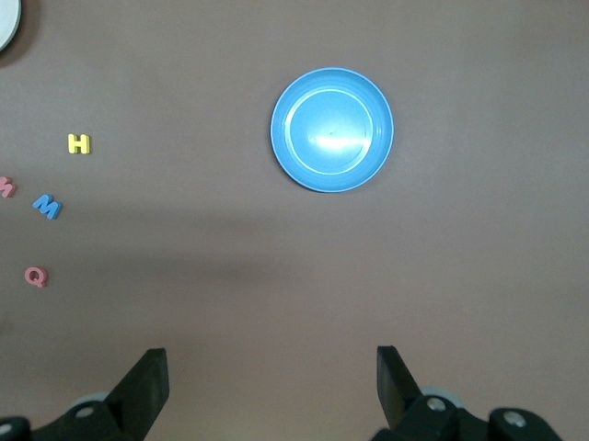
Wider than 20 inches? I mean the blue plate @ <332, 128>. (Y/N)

N

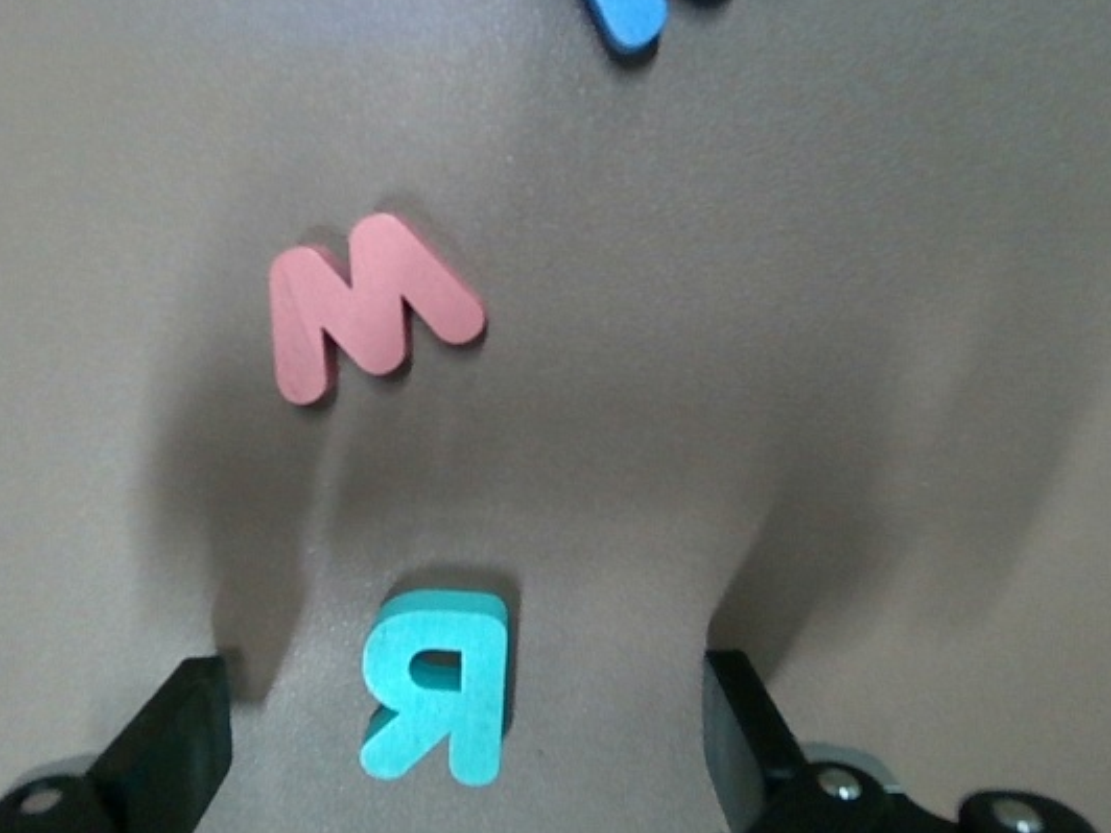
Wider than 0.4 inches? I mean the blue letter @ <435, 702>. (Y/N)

Y

